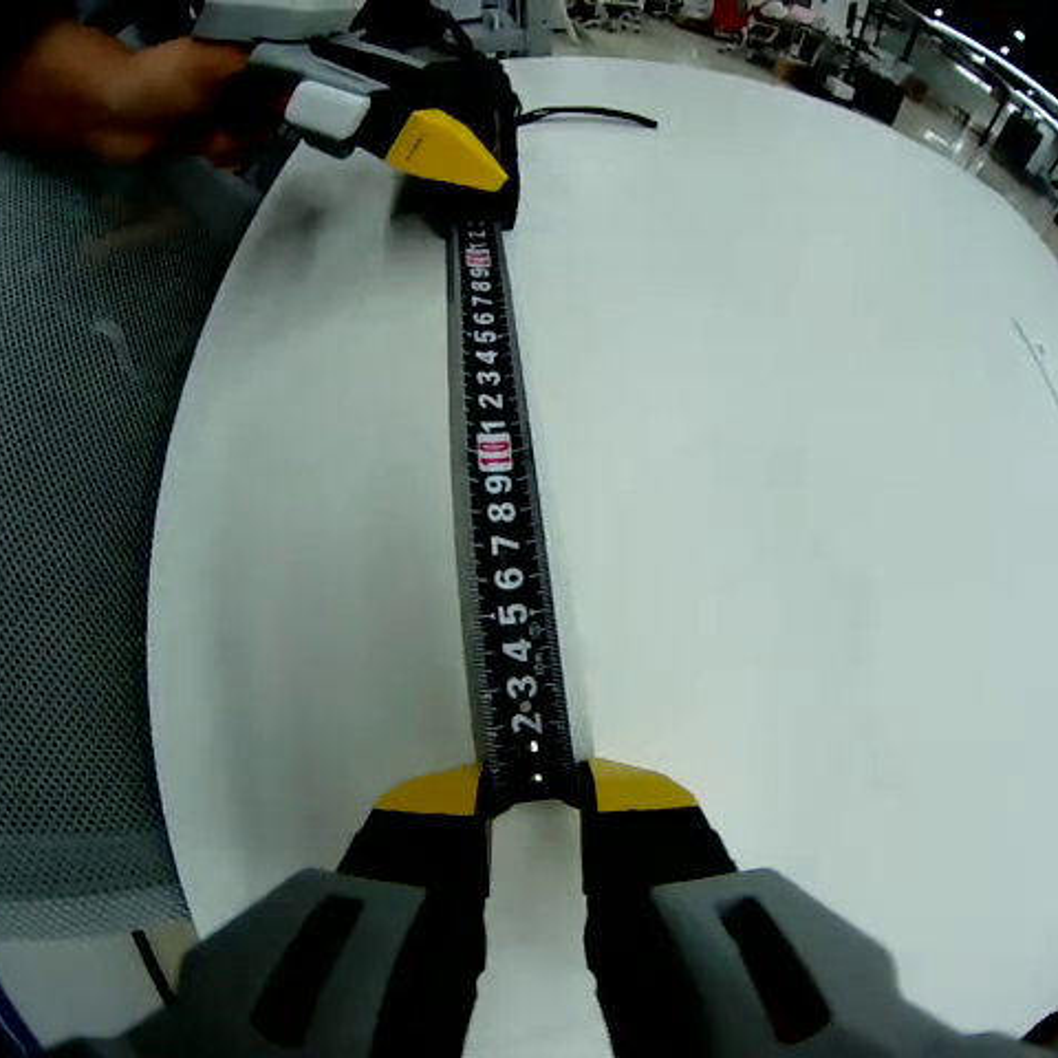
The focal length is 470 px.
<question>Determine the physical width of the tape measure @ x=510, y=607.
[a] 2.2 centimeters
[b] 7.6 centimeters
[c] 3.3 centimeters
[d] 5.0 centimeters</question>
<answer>[a] 2.2 centimeters</answer>
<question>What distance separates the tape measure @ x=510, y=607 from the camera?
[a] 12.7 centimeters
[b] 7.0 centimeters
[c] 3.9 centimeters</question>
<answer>[a] 12.7 centimeters</answer>
